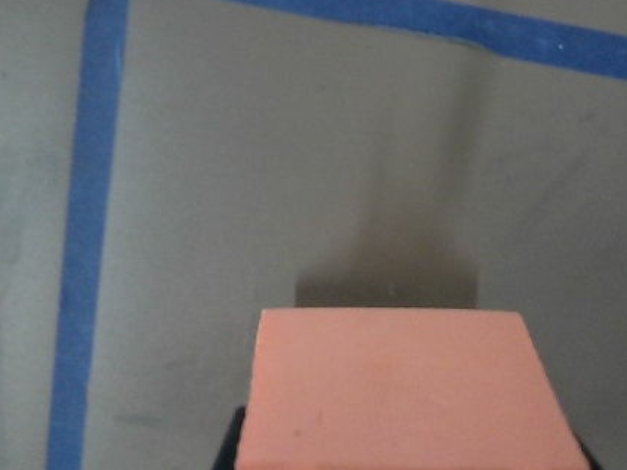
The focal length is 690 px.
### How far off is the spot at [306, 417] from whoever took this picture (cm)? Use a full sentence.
The spot at [306, 417] sits 12.4 centimeters from the camera.

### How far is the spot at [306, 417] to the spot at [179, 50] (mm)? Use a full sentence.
Between the spot at [306, 417] and the spot at [179, 50], the distance is 90 millimeters.

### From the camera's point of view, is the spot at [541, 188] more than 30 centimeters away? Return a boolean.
False

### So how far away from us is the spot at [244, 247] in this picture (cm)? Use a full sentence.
The spot at [244, 247] appears at a camera distance of 17.5 centimeters.

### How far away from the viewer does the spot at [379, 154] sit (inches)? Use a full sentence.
Looking through the camera, the spot at [379, 154] is about 6.5 inches away.

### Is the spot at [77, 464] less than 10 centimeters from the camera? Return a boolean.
False

